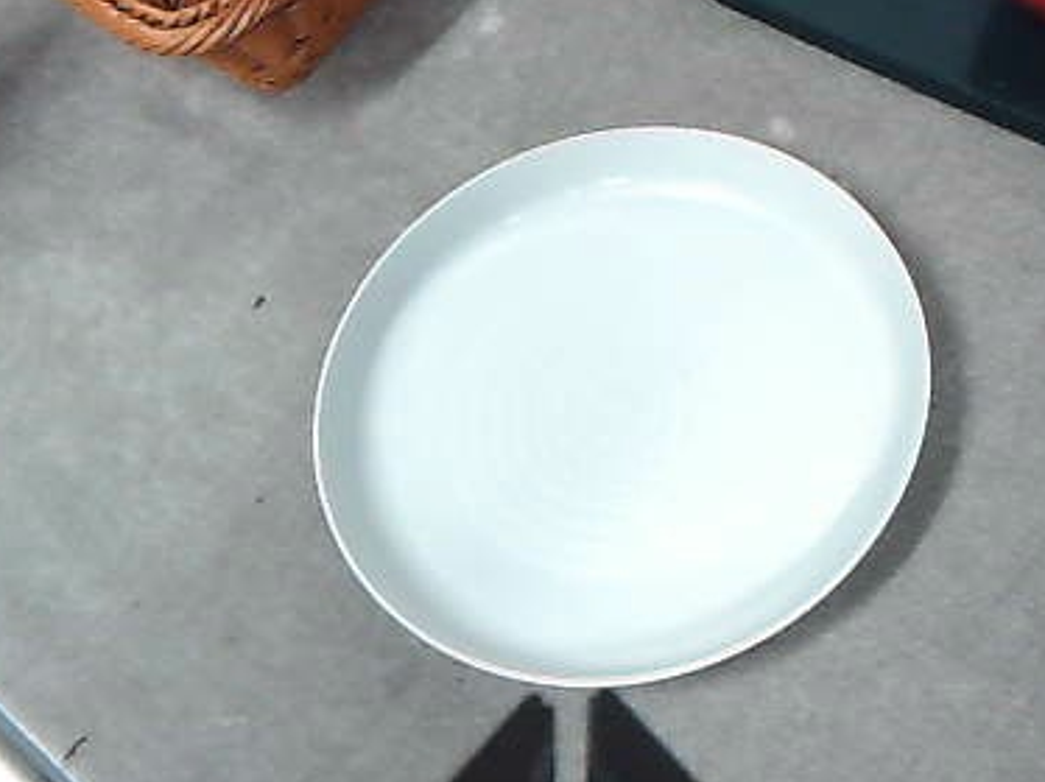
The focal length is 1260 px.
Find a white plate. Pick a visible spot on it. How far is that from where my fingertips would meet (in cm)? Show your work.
Where the fingertips would meet: at (574, 733), depth: about 12.3 cm
White plate: at (618, 423), depth: about 38.2 cm
Ahead = object depth - fingertip depth = 38.2 - 12.3 = 25.9 cm
Right of the fingertips: about 1.6 cm
Down from the fingertips: about -3.2 cm
Total distance = sqrt(ahead^2 + right^2 + down^2) = sqrt(25.9^2 + 1.6^2 + (-3.2)^2) = 26.1 cm
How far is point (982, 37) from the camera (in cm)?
40.9
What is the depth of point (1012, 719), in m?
0.322
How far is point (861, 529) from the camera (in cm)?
34.1
